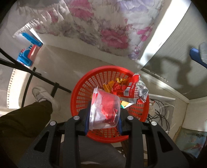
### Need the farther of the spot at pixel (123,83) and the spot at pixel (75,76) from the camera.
The spot at pixel (75,76), it's more distant.

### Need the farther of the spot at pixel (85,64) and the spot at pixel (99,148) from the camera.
The spot at pixel (85,64), it's more distant.

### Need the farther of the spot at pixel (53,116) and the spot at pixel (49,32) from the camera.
The spot at pixel (53,116), it's more distant.

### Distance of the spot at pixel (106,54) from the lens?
Depth: 0.552 metres.

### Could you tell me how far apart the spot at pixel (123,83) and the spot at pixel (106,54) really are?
I get 0.401 metres.

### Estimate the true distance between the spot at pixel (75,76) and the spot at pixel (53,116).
Approximately 0.434 metres.

